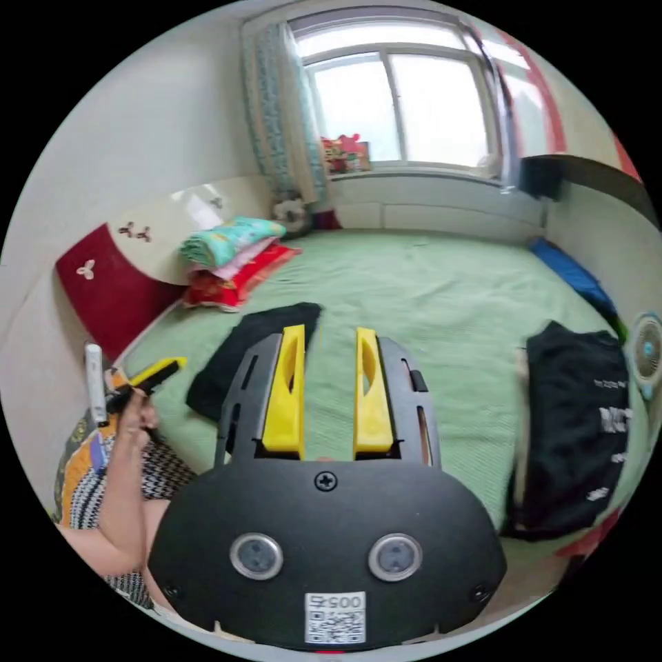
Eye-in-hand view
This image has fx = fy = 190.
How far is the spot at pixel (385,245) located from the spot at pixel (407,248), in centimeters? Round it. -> Approximately 15 cm
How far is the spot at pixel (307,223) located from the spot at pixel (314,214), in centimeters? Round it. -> Approximately 15 cm
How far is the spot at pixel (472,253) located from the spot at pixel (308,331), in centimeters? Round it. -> Approximately 109 cm
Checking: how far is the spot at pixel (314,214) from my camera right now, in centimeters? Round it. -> Approximately 160 cm
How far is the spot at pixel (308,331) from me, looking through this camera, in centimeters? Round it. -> Approximately 54 cm
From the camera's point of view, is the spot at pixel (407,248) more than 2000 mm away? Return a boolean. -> False
